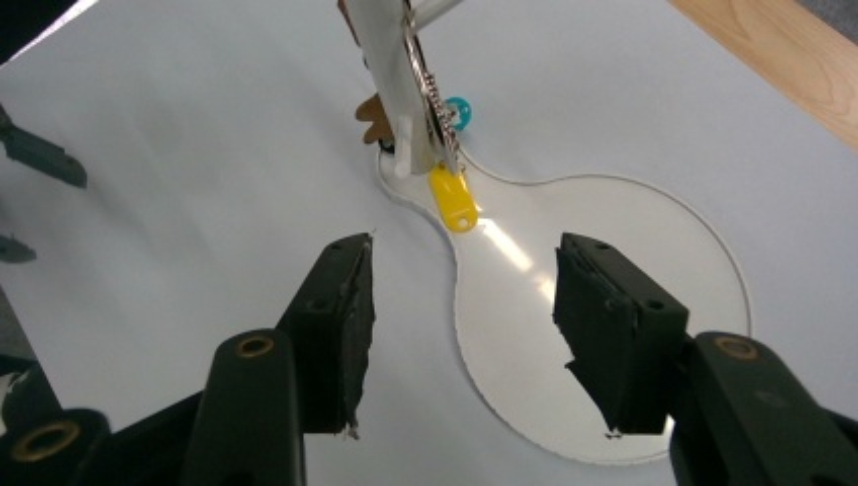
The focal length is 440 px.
the yellow tag_width = 2.1 cm
max dimension of the yellow tag = 4.3 cm
the yellow tag depth estimate = 27.1 cm
